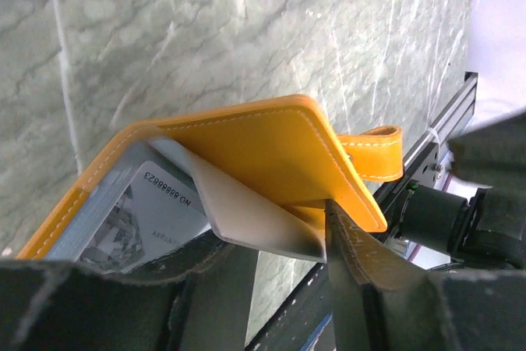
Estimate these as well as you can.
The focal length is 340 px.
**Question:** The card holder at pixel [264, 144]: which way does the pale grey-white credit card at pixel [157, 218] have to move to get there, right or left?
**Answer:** Right.

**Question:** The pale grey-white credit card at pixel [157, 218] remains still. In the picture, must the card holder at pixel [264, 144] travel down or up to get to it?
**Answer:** Down.

